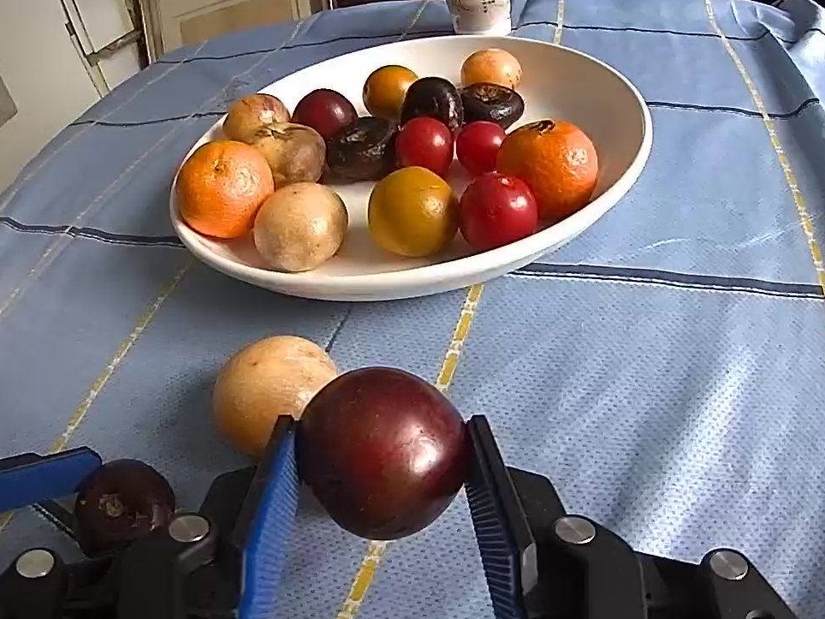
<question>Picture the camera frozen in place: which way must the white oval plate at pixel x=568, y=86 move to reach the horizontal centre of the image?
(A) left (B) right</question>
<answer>(A) left</answer>
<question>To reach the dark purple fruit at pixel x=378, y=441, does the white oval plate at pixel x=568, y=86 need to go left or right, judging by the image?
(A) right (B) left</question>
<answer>(B) left</answer>
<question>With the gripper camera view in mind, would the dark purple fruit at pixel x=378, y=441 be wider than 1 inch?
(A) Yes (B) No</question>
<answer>(A) Yes</answer>
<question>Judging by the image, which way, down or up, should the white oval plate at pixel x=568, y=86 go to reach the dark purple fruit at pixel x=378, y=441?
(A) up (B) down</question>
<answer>(B) down</answer>
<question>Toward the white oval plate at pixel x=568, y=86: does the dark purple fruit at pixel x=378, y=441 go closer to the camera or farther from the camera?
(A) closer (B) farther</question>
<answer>(B) farther</answer>
